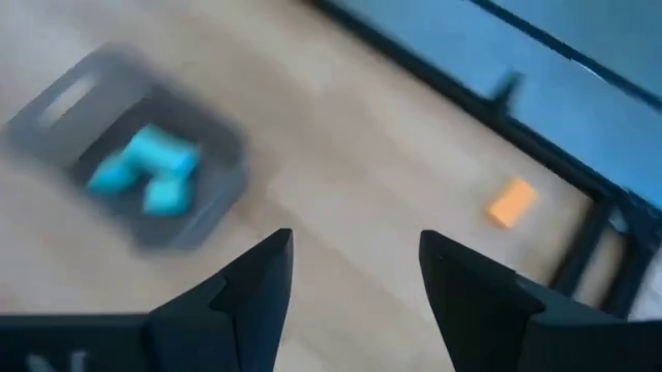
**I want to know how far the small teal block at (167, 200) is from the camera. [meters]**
~0.351m

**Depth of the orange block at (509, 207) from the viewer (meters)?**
~0.378m

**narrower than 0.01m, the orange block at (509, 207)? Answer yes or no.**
No

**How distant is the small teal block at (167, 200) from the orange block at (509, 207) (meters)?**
~0.376m

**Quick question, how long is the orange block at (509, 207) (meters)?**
~0.058m

